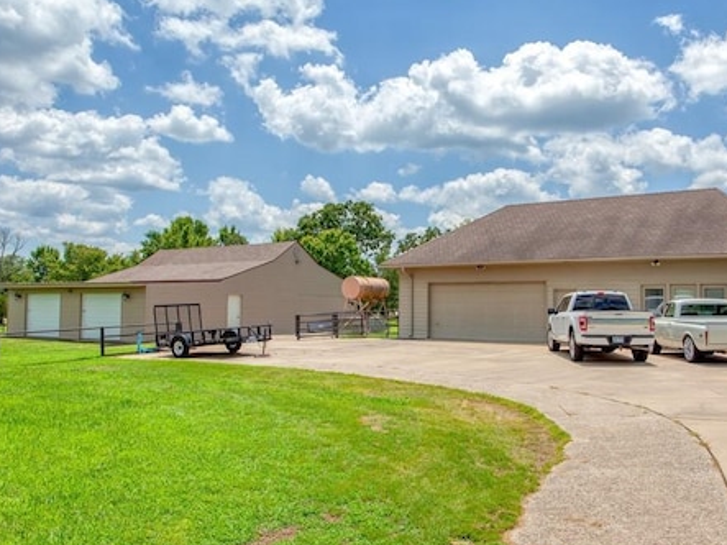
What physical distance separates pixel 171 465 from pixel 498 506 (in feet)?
9.14

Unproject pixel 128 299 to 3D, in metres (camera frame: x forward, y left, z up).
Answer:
(31.61, 11.60, -1.37)

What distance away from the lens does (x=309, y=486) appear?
16.3 feet

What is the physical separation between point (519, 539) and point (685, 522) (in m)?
1.27

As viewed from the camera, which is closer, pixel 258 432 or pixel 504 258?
pixel 258 432

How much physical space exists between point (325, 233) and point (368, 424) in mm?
50938

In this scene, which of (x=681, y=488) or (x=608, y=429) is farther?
(x=608, y=429)

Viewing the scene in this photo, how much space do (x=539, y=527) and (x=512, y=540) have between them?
33 centimetres

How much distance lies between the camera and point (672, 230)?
21725 millimetres

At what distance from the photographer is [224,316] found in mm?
31351

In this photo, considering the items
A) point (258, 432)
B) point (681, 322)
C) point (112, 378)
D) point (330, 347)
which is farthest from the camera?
point (330, 347)

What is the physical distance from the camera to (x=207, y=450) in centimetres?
591

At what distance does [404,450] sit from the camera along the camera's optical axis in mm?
6207

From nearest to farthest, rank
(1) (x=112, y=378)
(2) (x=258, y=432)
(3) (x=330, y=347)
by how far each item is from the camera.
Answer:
(2) (x=258, y=432), (1) (x=112, y=378), (3) (x=330, y=347)

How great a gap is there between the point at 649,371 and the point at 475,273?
11.9 metres

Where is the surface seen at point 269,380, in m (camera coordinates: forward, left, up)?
(11.85, 1.76, -2.05)

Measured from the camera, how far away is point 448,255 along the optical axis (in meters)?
25.5

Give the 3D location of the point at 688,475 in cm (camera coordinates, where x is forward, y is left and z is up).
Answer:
(544, -300, -187)

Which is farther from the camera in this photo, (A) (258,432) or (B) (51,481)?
(A) (258,432)

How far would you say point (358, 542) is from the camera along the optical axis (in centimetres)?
393

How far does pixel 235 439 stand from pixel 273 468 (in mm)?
1098

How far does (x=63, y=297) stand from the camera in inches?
1326

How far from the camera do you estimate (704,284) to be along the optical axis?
20068mm
